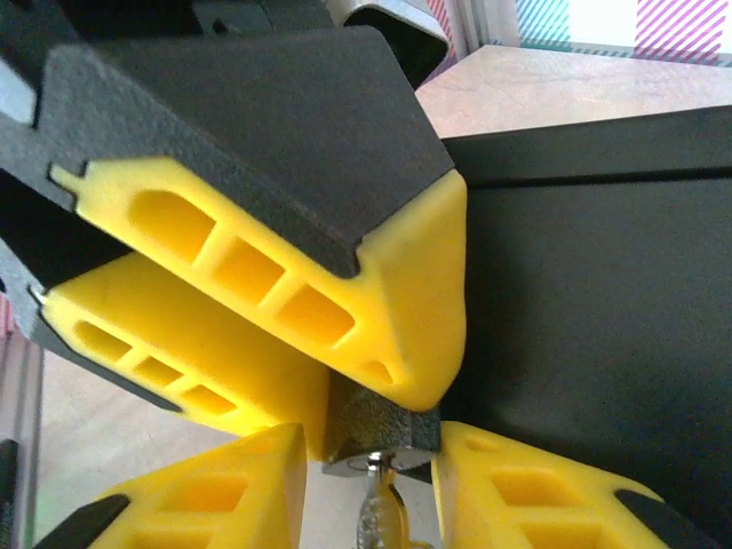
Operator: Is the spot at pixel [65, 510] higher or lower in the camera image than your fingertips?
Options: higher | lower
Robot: lower
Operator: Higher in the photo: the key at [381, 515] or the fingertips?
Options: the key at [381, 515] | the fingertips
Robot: the fingertips
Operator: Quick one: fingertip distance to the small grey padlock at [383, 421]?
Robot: 1.3 cm
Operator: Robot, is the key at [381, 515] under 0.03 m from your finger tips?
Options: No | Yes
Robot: Yes
